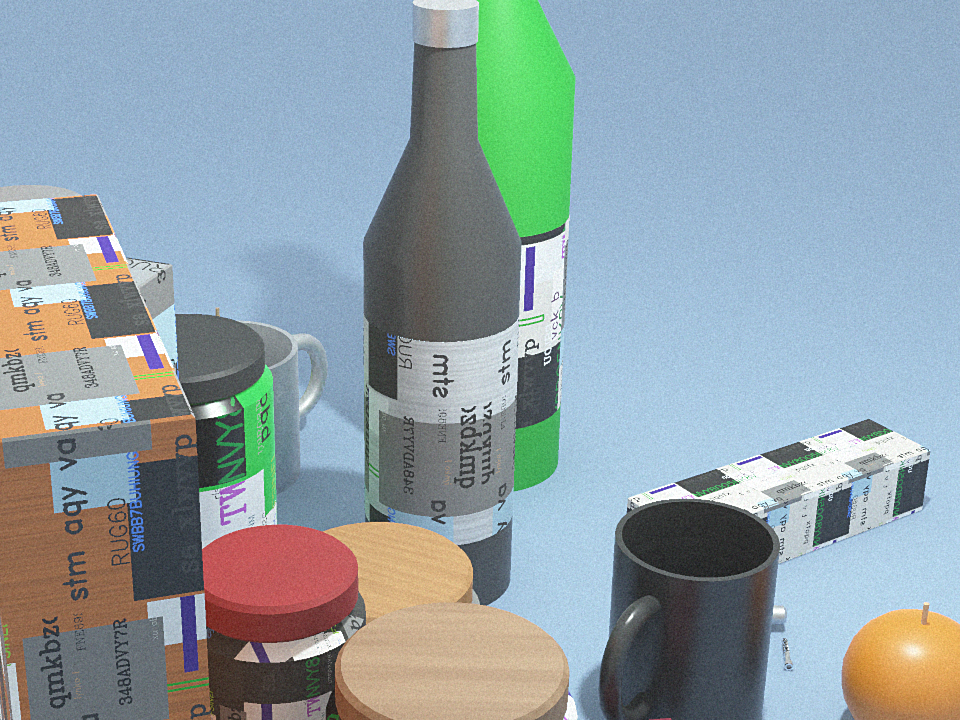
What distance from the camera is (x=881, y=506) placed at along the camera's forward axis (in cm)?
95.8

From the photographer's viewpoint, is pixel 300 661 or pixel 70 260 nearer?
pixel 70 260

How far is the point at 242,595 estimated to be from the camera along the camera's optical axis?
602 millimetres

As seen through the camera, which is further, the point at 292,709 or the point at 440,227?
the point at 440,227

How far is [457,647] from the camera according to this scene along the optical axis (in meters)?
0.58

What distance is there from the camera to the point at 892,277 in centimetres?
131.4

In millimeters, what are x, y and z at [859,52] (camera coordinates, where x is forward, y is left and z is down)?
(1950, -427, -346)

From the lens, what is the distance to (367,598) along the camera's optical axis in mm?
703

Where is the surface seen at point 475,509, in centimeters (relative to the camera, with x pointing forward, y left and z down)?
(85.2, 0.2, 7.4)

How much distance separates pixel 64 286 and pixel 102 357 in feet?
0.19

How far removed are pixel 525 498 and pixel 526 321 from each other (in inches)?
4.16

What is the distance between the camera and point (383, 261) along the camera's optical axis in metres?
0.81

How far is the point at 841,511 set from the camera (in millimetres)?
939

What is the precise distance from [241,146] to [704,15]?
0.75 meters

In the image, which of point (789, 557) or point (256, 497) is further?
point (789, 557)

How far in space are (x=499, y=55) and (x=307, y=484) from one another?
0.27m

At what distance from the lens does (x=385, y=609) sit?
696 millimetres
